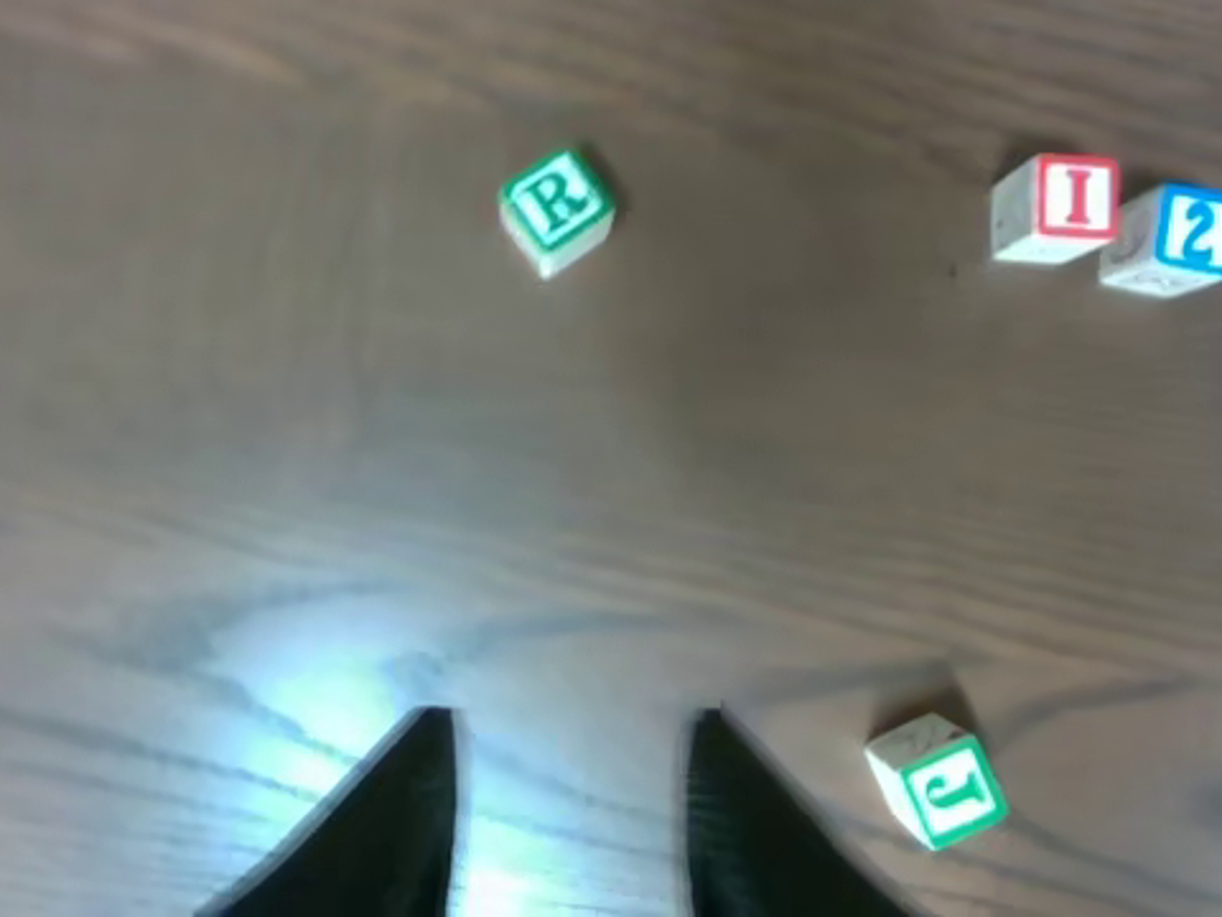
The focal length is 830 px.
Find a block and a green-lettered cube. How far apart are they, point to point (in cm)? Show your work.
Block: pixel (927, 760), depth ≈ 27.8 cm
Green-lettered cube: pixel (553, 199), depth ≈ 28.2 cm
Gap in the image plane ≈ 22.8 cm
Depth gap = 28.2 - 27.8 = 0.4 cm
Straight-line distance = √(gap in the image plane² + depth gap²) = √(22.8² + 0.4²) = 22.8 cm
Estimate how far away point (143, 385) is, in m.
0.30
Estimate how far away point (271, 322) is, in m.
0.31
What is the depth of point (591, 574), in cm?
30.7
